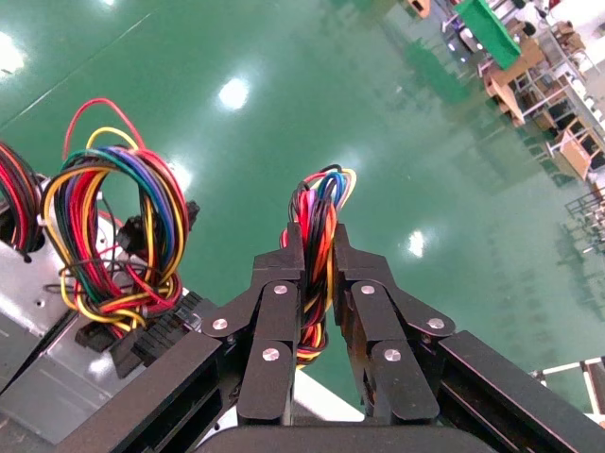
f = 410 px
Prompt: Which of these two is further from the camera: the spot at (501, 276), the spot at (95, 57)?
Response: The spot at (501, 276)

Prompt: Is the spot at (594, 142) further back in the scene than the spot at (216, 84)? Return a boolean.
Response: True

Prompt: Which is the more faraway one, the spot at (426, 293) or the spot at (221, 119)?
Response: The spot at (426, 293)

